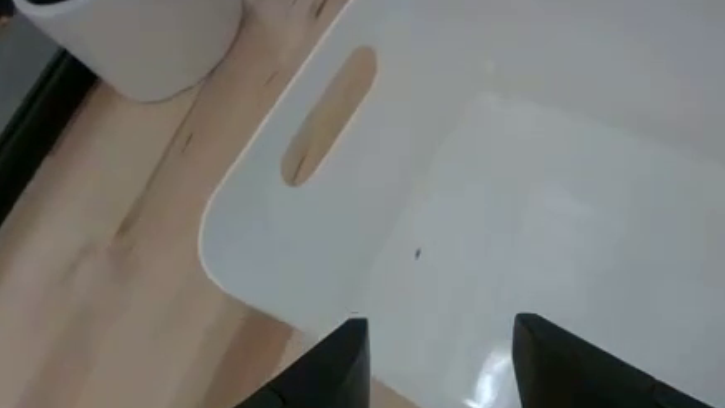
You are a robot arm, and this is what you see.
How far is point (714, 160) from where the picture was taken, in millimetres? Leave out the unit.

192

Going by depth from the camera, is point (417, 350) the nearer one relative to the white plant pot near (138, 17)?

Yes.

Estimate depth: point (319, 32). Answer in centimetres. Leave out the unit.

31.3

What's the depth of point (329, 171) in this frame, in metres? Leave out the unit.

0.206

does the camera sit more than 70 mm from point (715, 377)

Yes.

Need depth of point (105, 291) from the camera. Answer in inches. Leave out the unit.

11.2

